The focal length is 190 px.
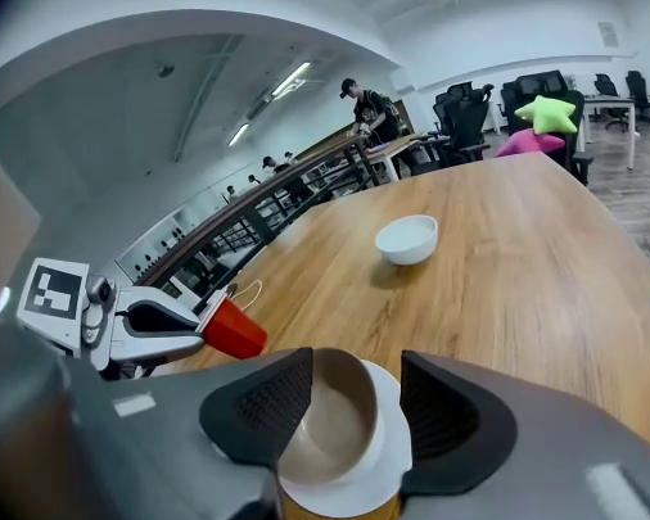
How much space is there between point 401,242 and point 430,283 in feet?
0.324

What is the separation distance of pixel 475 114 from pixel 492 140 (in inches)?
112.48

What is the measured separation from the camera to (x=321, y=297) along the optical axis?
349mm

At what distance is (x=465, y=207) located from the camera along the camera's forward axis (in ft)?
1.069

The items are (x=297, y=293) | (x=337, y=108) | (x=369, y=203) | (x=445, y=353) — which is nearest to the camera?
(x=445, y=353)

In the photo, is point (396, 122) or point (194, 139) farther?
point (194, 139)

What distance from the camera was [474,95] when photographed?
3.483 ft

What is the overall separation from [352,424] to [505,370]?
0.149 metres

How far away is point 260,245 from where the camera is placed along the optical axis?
95.9 centimetres

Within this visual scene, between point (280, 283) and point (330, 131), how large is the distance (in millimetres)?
5772

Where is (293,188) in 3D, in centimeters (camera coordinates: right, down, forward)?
(-46.7, -102.5, 272.7)

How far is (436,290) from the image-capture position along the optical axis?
22.3cm

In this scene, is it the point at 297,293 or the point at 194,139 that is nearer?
the point at 297,293

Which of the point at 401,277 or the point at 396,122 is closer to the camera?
the point at 401,277

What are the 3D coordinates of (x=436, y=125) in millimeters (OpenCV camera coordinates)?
(2234, -2898, 3191)

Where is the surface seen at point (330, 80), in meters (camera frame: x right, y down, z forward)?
(-0.040, -4.647, 4.010)

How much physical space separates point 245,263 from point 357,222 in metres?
0.596

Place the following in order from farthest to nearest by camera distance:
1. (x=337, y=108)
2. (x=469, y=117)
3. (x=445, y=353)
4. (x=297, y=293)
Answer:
(x=337, y=108), (x=469, y=117), (x=297, y=293), (x=445, y=353)

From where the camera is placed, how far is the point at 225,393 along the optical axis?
67mm

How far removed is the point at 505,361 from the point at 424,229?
226 mm

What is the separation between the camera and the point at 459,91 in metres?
1.298

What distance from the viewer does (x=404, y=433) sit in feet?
0.385

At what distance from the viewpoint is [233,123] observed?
5079mm
